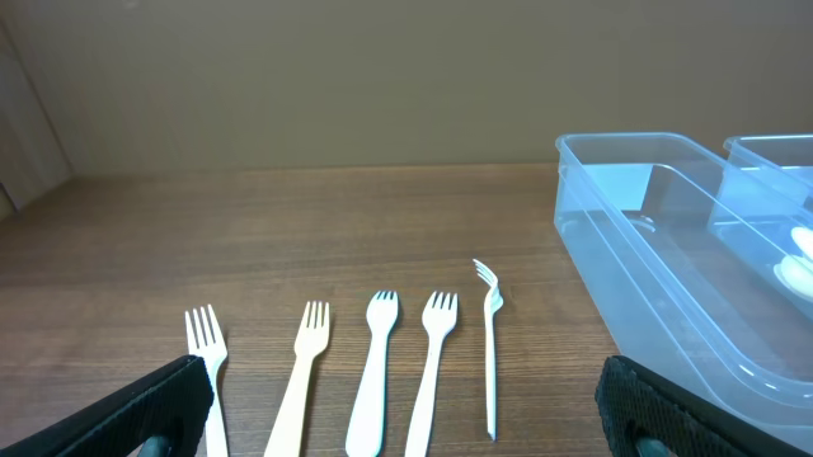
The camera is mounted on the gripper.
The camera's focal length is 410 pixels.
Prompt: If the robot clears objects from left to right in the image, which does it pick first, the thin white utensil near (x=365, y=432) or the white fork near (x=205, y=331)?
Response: the white fork

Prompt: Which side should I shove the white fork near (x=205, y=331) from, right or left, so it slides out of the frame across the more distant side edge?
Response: left

